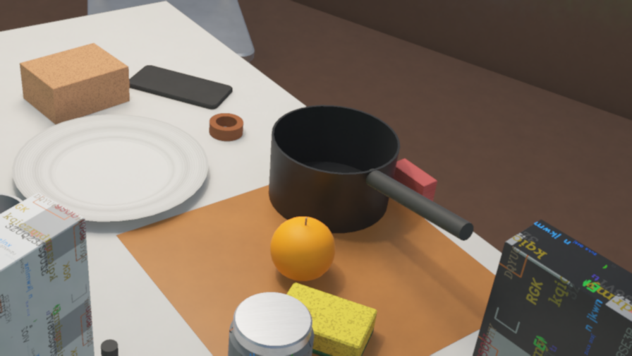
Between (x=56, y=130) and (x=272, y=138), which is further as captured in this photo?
(x=56, y=130)

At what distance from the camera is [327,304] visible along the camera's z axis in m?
0.939

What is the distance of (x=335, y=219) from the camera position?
1083mm

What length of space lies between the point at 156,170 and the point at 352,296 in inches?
13.56

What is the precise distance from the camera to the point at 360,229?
1.106 metres

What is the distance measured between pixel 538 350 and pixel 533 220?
6.085 feet

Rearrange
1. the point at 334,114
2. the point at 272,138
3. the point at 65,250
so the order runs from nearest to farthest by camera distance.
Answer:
the point at 65,250, the point at 272,138, the point at 334,114

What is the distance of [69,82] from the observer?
1.229m

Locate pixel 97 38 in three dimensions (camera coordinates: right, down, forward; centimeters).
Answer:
(-38.4, -24.5, 148.8)

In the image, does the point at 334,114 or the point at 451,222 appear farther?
the point at 334,114

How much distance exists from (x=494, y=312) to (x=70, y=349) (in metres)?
0.382

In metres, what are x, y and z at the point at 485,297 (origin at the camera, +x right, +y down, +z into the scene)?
(0.205, 0.144, 1.024)

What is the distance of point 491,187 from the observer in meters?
2.690

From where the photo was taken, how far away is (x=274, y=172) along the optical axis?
1.100 m

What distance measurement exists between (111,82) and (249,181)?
0.926 feet

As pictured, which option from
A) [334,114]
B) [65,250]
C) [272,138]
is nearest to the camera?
[65,250]

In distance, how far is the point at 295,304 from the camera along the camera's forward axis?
33.19 inches

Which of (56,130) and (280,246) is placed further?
(56,130)

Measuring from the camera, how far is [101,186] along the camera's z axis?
3.686ft

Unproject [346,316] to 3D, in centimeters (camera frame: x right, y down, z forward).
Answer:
(3.4, 15.1, 92.6)

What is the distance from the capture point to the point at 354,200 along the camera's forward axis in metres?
1.070

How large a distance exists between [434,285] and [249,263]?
0.745 feet

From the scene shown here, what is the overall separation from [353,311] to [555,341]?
25.0 cm
